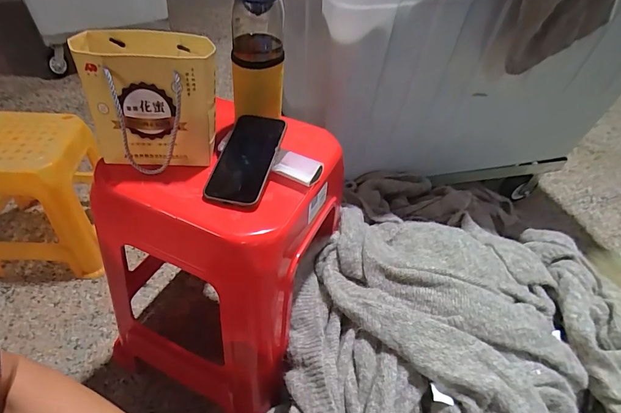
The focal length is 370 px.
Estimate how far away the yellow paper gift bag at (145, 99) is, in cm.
50.5
